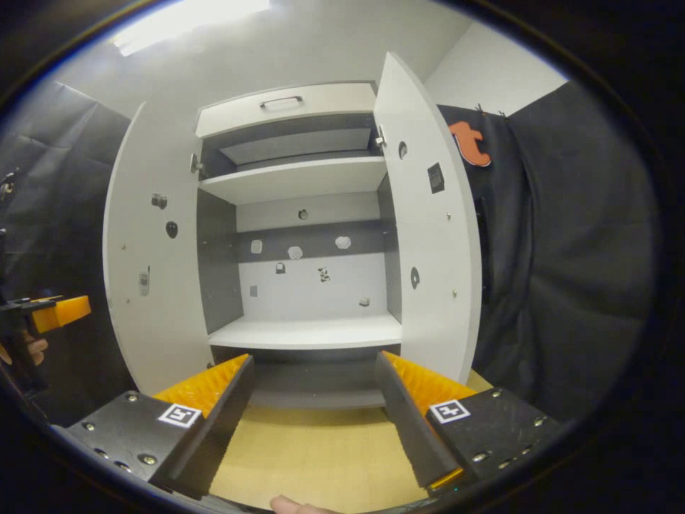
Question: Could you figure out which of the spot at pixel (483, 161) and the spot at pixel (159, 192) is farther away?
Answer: spot at pixel (483, 161)

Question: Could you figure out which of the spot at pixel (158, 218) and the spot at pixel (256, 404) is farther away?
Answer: spot at pixel (256, 404)

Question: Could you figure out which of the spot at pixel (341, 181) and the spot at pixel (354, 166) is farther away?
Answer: spot at pixel (341, 181)

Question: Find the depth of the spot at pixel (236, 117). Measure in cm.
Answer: 42.9

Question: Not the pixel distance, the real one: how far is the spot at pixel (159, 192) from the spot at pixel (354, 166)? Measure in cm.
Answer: 41.4

